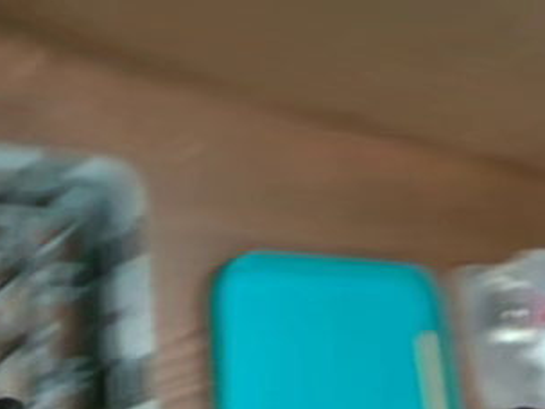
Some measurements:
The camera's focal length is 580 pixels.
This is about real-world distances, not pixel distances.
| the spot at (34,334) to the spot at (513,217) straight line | 696 mm |
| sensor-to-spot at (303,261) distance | 598 mm |
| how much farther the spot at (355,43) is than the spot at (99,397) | 164 mm |
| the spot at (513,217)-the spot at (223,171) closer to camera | The spot at (223,171) |
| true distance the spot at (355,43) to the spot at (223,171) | 181 mm |
